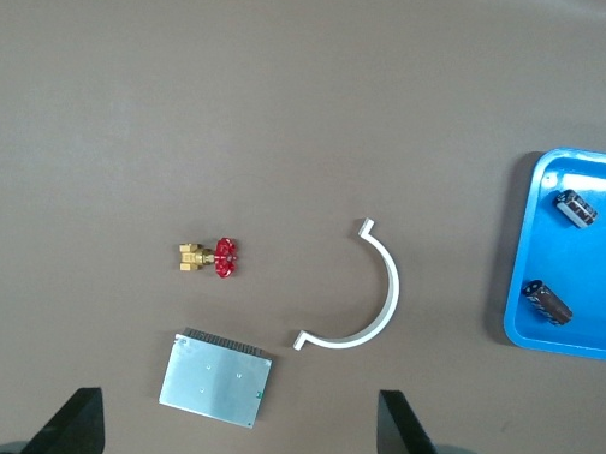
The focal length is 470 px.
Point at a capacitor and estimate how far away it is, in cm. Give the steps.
Position in the image: (575, 205)
Opposite edges: (560, 193), (590, 224)
Span in the image = √((590 − 560)² + (224 − 193)²) = 43 px
Physical span ≈ 5.4 cm
Depth = focal length × physical span / span in the image = 470 × 5.4 / 43 = 59.0 cm
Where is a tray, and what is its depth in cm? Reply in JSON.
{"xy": [602, 272], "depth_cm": 62.5}
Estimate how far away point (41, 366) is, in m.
0.65
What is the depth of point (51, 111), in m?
0.62
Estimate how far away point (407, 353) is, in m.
0.64
